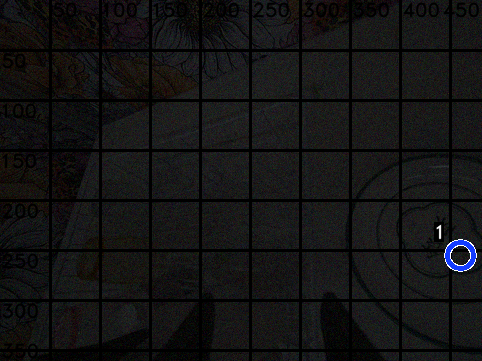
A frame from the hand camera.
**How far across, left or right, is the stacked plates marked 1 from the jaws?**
19.8 cm to the right.

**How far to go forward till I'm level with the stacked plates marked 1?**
9.6 cm.

